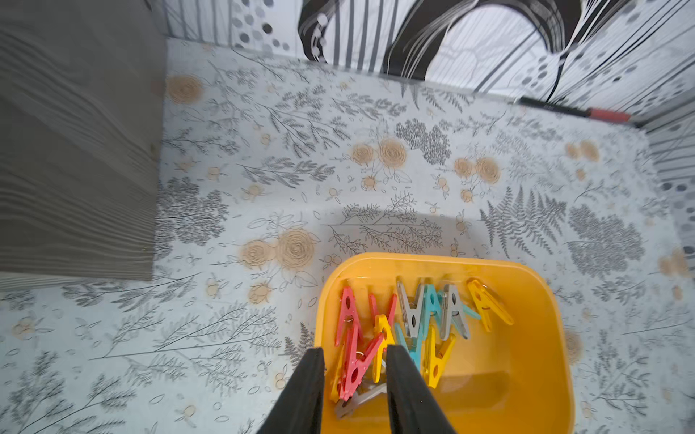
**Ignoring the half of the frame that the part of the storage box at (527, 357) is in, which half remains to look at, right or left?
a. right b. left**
b

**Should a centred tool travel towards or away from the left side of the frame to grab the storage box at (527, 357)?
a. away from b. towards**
a

